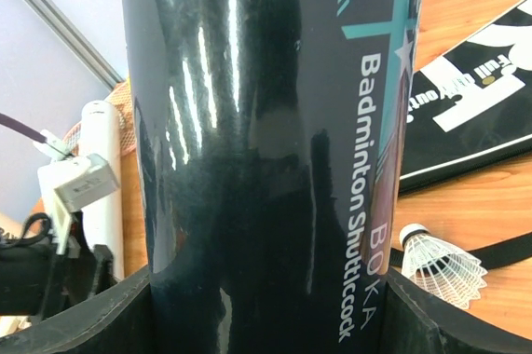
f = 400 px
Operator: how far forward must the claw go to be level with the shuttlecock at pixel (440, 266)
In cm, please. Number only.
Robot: 8.3
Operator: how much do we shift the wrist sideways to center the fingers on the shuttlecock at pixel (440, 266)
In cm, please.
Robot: right 13.7
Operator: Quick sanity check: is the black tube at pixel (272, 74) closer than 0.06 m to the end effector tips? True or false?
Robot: false
